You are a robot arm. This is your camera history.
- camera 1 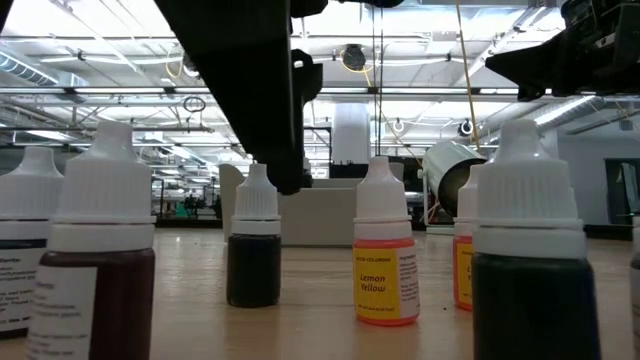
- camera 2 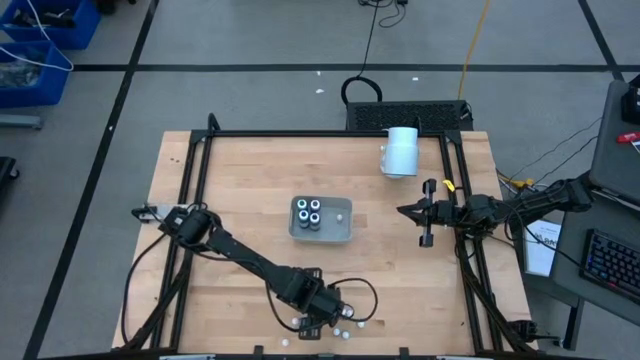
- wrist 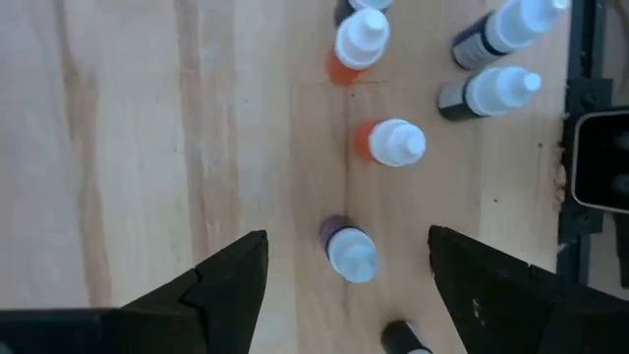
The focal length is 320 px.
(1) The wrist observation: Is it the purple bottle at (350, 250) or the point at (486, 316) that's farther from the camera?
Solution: purple bottle at (350, 250)
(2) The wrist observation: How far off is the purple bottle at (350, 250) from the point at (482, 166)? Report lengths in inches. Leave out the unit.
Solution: 3.4
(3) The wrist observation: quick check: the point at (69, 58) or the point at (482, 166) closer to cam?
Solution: point at (69, 58)
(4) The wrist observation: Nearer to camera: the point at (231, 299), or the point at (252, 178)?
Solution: point at (231, 299)
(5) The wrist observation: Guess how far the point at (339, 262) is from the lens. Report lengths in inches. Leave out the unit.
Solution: 4.5
